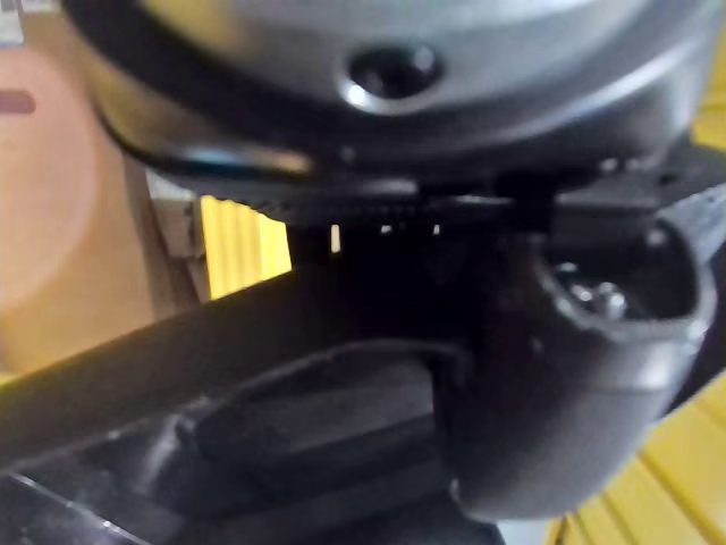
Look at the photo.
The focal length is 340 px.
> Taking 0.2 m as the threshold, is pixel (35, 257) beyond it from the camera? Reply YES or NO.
YES
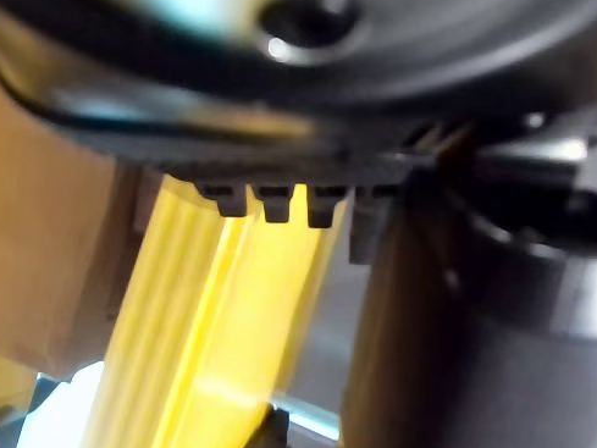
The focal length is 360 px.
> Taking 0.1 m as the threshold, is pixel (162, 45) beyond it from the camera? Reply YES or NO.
NO
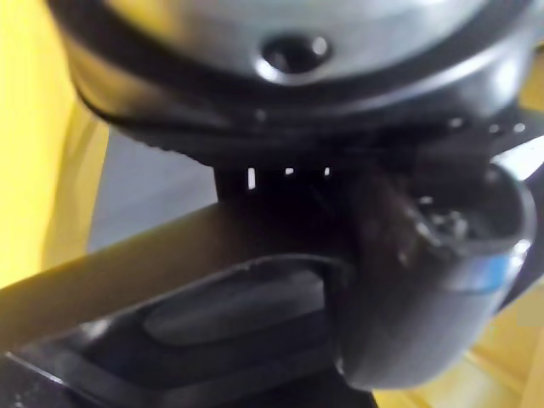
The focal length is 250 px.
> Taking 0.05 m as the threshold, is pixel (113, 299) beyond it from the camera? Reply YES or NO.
YES
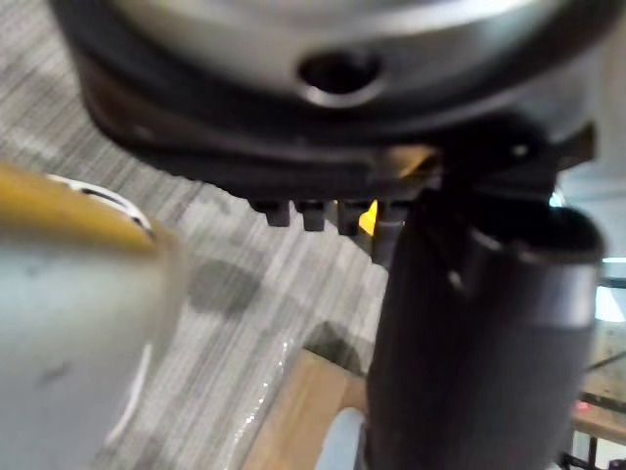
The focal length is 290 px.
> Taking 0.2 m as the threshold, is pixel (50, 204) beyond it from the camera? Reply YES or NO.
NO
